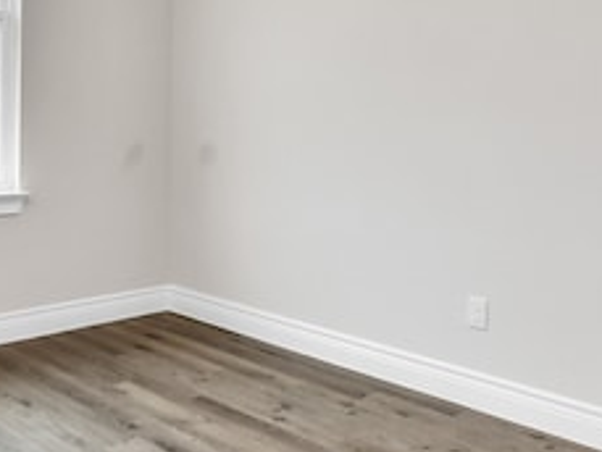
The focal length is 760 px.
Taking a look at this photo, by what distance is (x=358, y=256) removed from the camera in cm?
367

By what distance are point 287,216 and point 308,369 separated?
29.0 inches

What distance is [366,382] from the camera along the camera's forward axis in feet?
11.7

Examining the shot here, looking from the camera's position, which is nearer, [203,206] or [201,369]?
[201,369]

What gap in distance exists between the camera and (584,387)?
3.13 m

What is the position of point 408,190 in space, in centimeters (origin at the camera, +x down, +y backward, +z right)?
(-17, -348, 44)

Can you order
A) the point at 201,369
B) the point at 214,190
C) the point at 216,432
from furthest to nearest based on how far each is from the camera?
the point at 214,190, the point at 201,369, the point at 216,432

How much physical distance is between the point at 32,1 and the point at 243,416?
222 centimetres

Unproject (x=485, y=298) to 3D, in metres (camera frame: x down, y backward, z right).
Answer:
(0.26, -3.32, 0.70)

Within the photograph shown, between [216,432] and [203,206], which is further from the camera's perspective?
[203,206]

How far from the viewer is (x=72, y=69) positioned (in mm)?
3832

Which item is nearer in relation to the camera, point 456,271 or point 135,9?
point 456,271

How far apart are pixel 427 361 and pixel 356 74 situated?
1.28m

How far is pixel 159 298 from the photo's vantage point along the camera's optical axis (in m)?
4.48

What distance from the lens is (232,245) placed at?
419cm

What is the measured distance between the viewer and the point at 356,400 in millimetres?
3350

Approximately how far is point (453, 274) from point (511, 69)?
0.87 meters

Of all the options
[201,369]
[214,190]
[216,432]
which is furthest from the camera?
[214,190]

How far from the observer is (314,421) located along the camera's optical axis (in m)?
3.10

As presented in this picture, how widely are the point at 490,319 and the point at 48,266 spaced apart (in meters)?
2.12

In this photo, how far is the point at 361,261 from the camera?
12.0ft

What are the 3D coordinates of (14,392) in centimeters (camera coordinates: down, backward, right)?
(68, -309, -118)

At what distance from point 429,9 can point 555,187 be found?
89 cm
